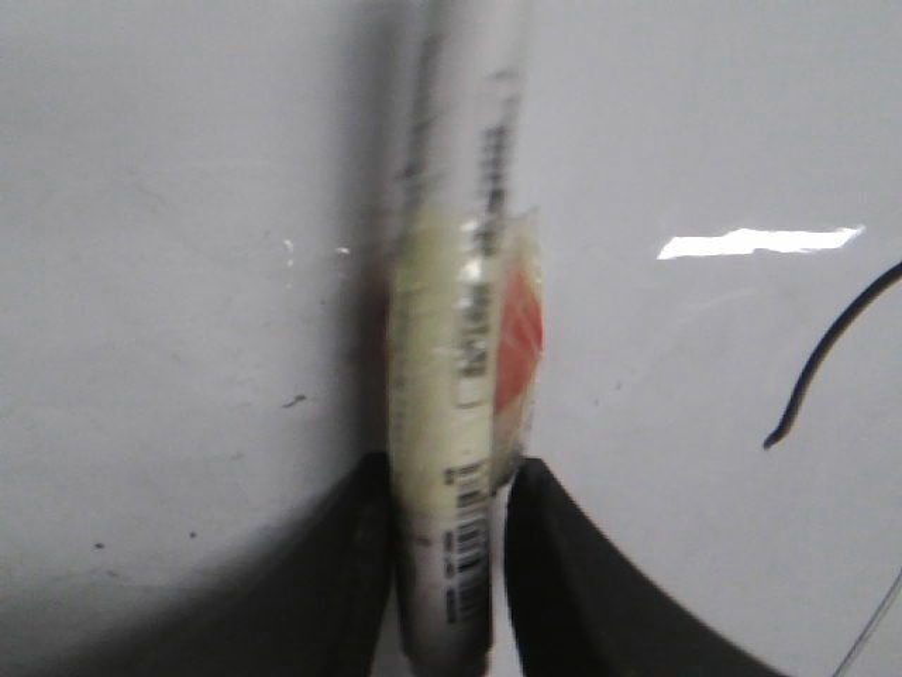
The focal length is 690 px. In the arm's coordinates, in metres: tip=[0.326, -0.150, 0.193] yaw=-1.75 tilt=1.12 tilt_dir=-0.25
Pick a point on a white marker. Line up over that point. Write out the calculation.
White marker: at (458, 425)
Spot straight below the gripper: (449, 508)
Offset right in the image ≈ -0.005 m
Offset up in the image ≈ -0.005 m, ignoring height (the point only appears above the landing spot because of the viewpoint)
Image right, in the arm's axes = (cos(yaw), sin(yaw)) = (cos(-1.75), sin(-1.75)) = (-0.178, -0.984)
Image up, in the arm's axes = (-sin(yaw), cos(yaw)) = (0.984, -0.178)
Move = offset right × image right + offset up × image up = -0.005 × (-0.178, -0.984) + (-0.005) × (0.984, -0.178) = (-0.004, 0.006) m
New position = tip + move = (0.326, -0.150) + (-0.004, 0.006) = (0.322, -0.144) m
Distance to move = √((-0.004)² + 0.006²) = 0.007 m
Lined up before moving (within 0.02 m)? 0.007 < 0.02, so yes
